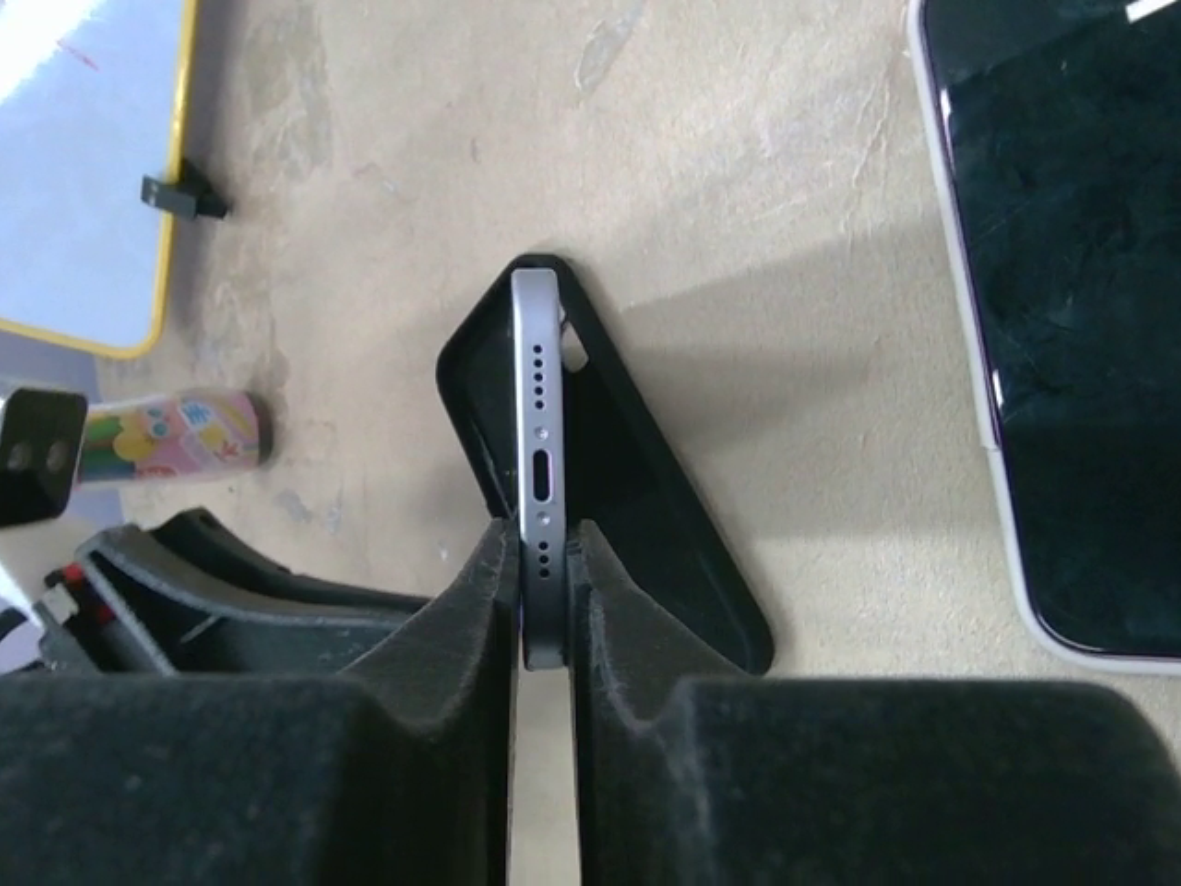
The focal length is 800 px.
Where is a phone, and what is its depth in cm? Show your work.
Pixel: (536, 285)
Endpoints: (536, 269), (545, 668)
Size in the image = sqrt((545 - 536)^2 + (668 - 269)^2) = 399 px
Actual size: about 6.5 cm
Depth = focal length * actual size / size in the image = 800 * 6.5 / 399 = 13.0 cm
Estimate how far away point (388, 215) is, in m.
0.324
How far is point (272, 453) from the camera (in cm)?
42.5
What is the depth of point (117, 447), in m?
0.370
